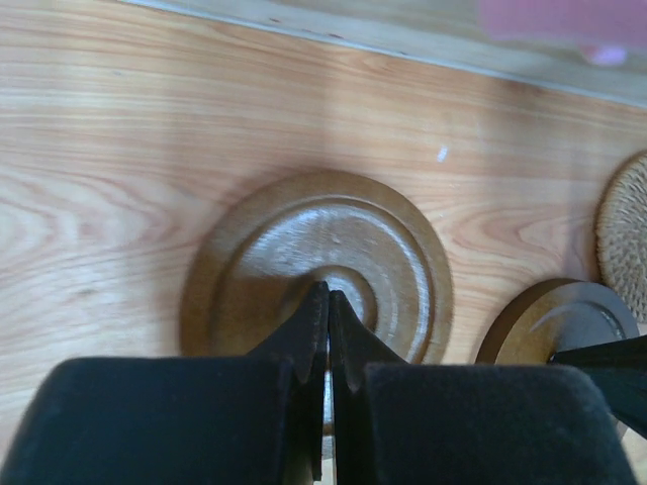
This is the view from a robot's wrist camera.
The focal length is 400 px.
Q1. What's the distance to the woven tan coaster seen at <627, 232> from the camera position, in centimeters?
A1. about 21.2 centimeters

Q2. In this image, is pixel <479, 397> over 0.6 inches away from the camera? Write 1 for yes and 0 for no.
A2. 1

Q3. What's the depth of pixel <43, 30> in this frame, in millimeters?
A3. about 116 millimeters

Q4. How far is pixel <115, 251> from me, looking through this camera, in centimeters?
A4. about 12.8 centimeters

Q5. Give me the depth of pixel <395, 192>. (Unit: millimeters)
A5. about 152 millimeters

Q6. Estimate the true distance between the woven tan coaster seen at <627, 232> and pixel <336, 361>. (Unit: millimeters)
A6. about 211 millimeters

